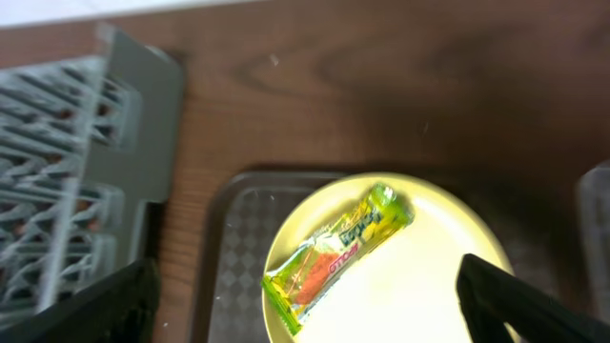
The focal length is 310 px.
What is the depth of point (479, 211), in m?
0.252
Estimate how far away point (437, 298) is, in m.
0.237
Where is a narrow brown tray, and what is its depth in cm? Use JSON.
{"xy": [261, 195], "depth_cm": 30.0}
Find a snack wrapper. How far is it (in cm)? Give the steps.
Location: (297, 284)
Opposite edges: (275, 308), (394, 192)
Size in the image = √((394 − 275)² + (308 − 192)²) = 166 px
Actual size ≈ 13.5 cm
Distance from the camera = focal length × actual size / size in the image = 310 × 13.5 / 166 = 25.2 cm
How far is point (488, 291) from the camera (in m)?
0.080
